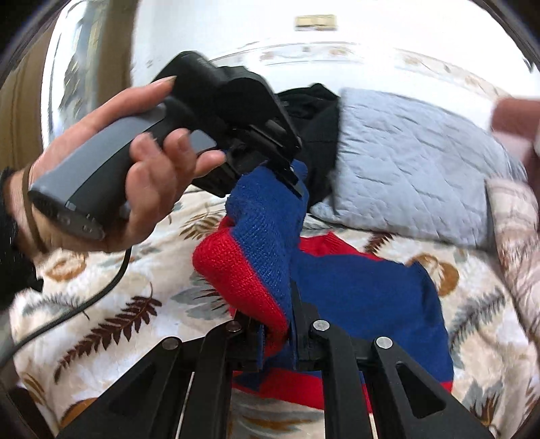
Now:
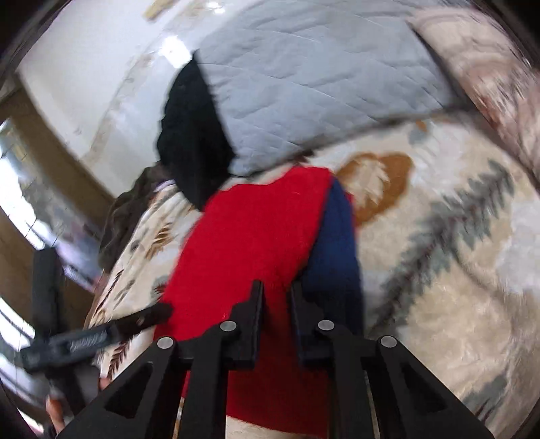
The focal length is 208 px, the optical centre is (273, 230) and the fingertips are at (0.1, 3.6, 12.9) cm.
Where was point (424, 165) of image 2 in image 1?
[463, 278]
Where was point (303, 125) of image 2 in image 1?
[399, 214]
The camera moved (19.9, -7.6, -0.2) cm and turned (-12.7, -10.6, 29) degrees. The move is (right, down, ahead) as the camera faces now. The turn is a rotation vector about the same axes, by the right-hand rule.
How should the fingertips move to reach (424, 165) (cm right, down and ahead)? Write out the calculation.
In image 1: (463, 278)
Lens distortion: too large to triangulate
Depth ~ 17.6 cm
Right of the camera ~ 16.6 cm
Down from the camera ~ -7.1 cm
From the fingertips = (right, down, depth) - fingertips = (16.6, -7.1, 17.6) - (0.1, 3.6, 12.9) = (16.5, -10.7, 4.7) cm
Between the fingers? no
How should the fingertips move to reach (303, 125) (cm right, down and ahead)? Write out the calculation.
In image 1: (399, 214)
Lens distortion: too large to triangulate
Depth ~ 28.6 cm
Right of the camera ~ 4.6 cm
Down from the camera ~ -16.1 cm
From the fingertips = (right, down, depth) - fingertips = (4.6, -16.1, 28.6) - (0.1, 3.6, 12.9) = (4.5, -19.7, 15.7) cm
Between the fingers? no
